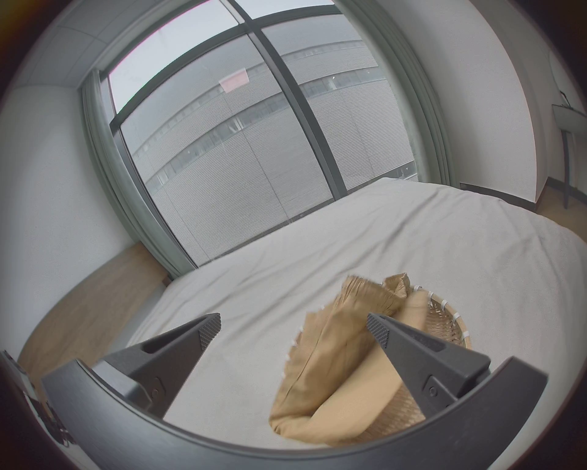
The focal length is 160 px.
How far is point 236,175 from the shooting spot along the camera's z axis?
3.546 ft

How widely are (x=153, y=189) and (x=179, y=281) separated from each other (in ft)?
2.624

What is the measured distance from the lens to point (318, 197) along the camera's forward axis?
3.886 ft

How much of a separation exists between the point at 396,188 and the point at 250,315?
0.942m

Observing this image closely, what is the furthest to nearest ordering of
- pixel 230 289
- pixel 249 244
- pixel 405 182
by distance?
pixel 249 244 → pixel 405 182 → pixel 230 289

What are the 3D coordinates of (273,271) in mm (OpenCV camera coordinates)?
(-76, 145, 631)

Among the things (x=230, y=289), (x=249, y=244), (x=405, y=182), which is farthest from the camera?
(x=249, y=244)

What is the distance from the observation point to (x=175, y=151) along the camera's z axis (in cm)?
96.9

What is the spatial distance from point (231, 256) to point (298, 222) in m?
0.519

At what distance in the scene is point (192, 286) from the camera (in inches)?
35.07

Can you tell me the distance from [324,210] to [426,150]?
928 mm

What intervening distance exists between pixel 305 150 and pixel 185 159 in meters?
0.920

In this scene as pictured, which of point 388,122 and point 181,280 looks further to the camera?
point 181,280

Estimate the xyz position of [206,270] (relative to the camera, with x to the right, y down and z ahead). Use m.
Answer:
(-0.622, 0.249, 1.043)

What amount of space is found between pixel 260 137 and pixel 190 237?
38.19 inches

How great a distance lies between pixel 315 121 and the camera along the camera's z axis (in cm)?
89.0

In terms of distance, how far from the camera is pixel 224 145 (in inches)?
39.46

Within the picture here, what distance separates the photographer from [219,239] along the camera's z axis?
1.207 m

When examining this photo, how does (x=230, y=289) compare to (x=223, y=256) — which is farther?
(x=223, y=256)

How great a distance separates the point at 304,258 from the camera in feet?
2.017

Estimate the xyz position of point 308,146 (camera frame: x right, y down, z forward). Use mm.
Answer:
(115, -657, 1066)

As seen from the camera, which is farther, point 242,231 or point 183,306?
point 242,231

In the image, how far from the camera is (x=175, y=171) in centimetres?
101.7
